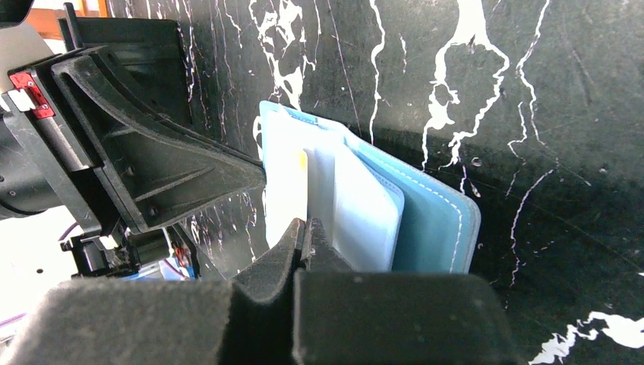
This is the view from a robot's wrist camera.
Q1. Where along the depth axis is the point at (172, 93), counting from the camera in mm? Number only.
A1. 306

Q2. Work out which of the point at (53, 196) and the point at (115, 26) is closer to the camera.
A2. point at (53, 196)

Q3. How far does the point at (172, 93) sit from the point at (434, 219) in mm? Number only.
A3. 282

